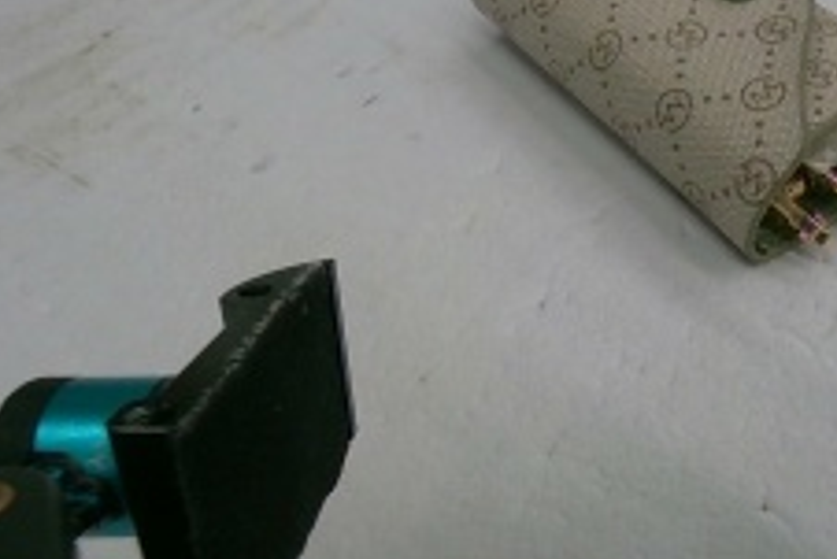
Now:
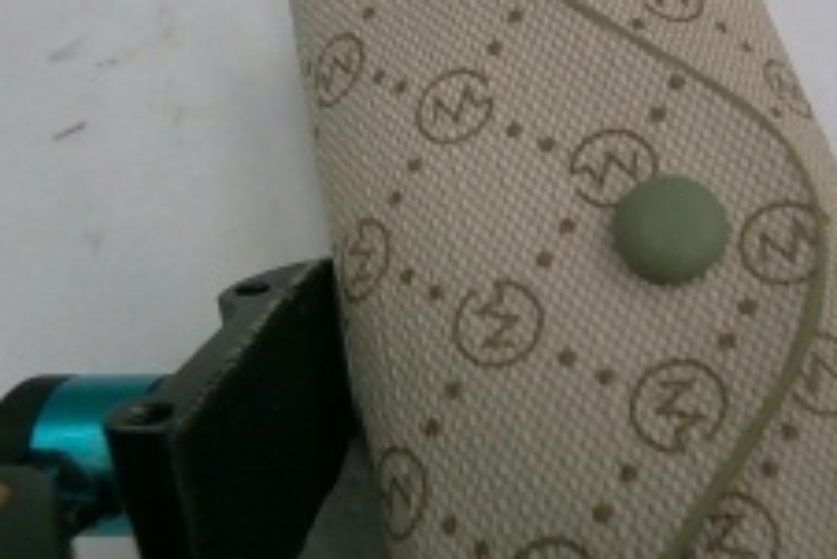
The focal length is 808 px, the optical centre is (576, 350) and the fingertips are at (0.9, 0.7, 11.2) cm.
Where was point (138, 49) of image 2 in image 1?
[386, 61]
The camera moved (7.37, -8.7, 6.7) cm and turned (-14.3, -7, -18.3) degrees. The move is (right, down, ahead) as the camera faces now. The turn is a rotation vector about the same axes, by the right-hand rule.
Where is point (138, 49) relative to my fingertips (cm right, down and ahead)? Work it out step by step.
Same point in image 1: (386, 61)
Lens distortion: small
Without the rotation = (386, 61) rotated by (14.3, 7, 18.3) degrees = (614, -222)
Shift in x = 614 − 138 = 476 px
Pixels from centre = 614 − 576 = 38 px
Depth = (focal length × move right − pixels from centre × move ahead) ÷ shift = (808 × 7.37 − 38 × 6.7) ÷ 476 = (5954.96 − 254.6) ÷ 476 = 5700.36 ÷ 476 = 12.0 cm
Right of the camera = (x − centre x) × depth ÷ focal length = (138 − 576) × 12.0 ÷ 808 = -6.5 cm
Down from the camera = (y − centre y) × depth ÷ focal length = (49 − 350) × 12.0 ÷ 808 = -4.5 cm
Offset = (right, down, depth) − fingertips = (-6.5, -4.5, 12.0) − (0.9, 0.7, 11.2) = (-7.4, -5.2, 0.8) cm
Is that point where the fingertips would close? no
